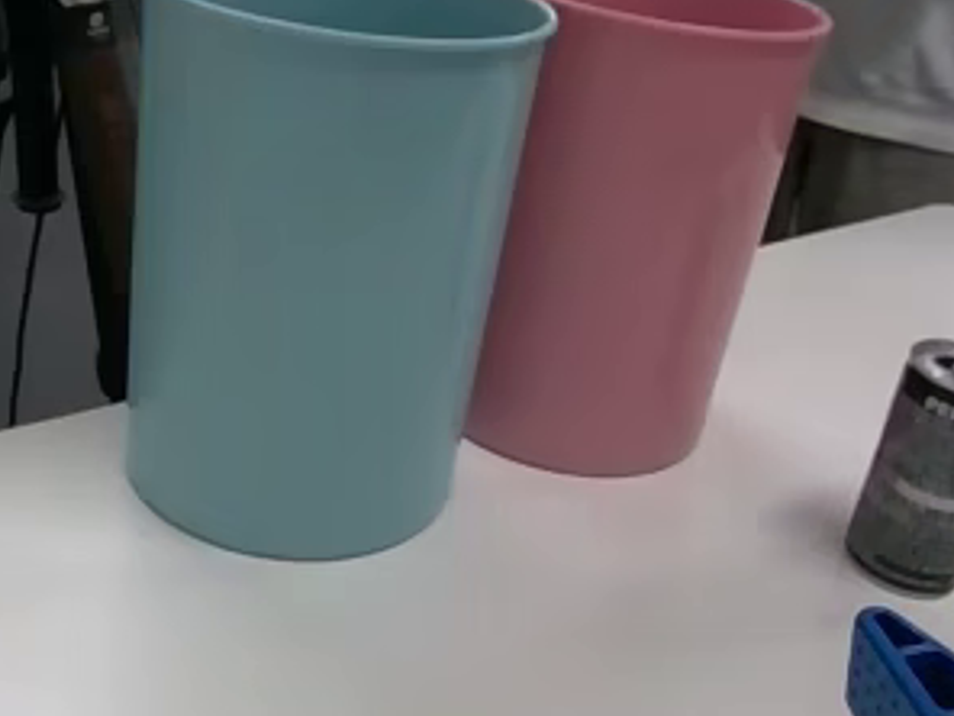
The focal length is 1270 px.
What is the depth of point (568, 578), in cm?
50.3
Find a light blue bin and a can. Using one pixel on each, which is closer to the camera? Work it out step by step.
Light blue bin: at (323, 198), depth ≈ 41.4 cm
Can: at (945, 440), depth ≈ 50.3 cm
Comparison: 41.4 < 50.3
Answer: light blue bin
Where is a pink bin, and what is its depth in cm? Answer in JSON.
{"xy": [655, 140], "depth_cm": 50.2}
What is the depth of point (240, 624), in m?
0.448
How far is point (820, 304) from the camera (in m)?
0.816
